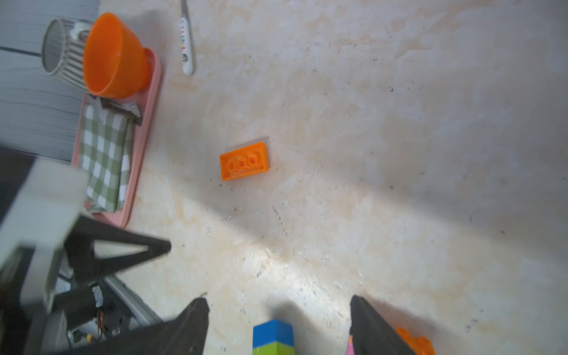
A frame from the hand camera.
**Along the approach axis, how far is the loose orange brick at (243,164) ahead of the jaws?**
16.8 cm

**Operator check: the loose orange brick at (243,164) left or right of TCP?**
left

